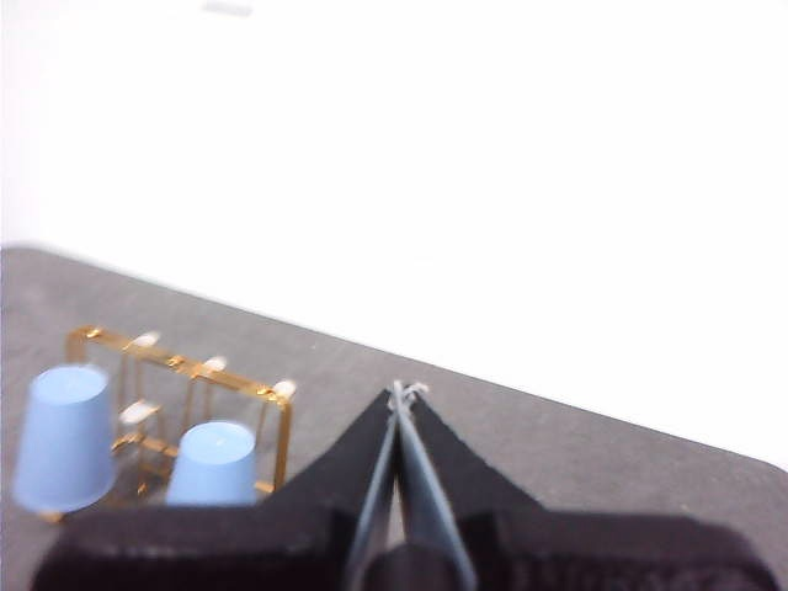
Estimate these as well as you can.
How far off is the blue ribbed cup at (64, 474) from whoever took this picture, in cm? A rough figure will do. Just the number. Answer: 47
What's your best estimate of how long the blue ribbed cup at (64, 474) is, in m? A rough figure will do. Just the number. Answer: 0.13
